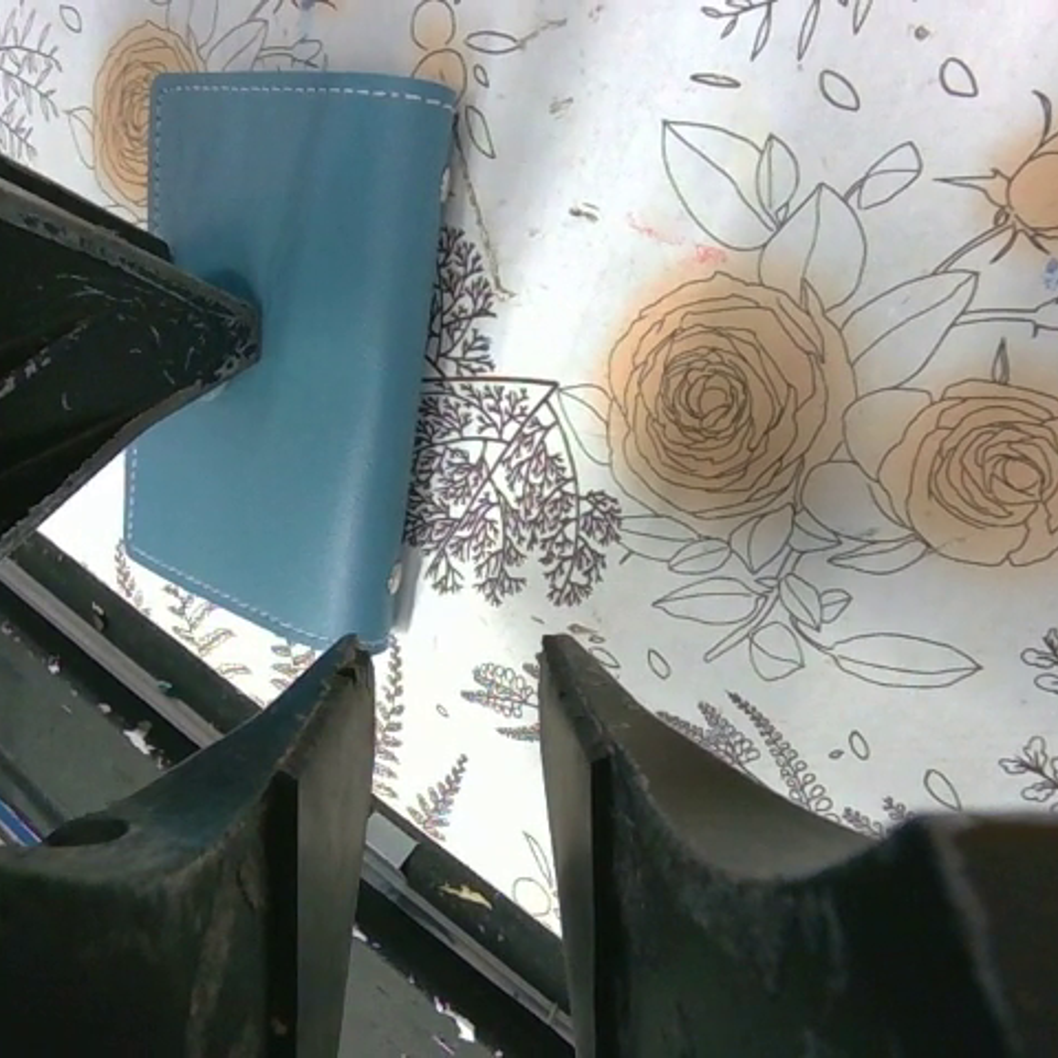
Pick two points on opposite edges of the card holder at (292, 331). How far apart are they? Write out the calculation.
True span ≈ 10.7 cm
Opposite edges: (267, 629), (305, 71)
Span in pixels = sqrt((305 - 267)^2 + (629 - 71)^2) = 559 px
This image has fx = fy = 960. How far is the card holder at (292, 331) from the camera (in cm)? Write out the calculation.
Depth = focal length * true span / span in pixels = 960 * 10.7 / 559 = 18.4 cm
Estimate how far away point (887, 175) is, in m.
0.135
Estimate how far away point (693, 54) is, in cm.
14.7
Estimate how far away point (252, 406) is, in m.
0.191
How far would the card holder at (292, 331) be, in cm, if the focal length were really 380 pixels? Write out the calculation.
Depth = focal length * true span / span in pixels = 380 * 10.7 / 559 = 7.3 cm
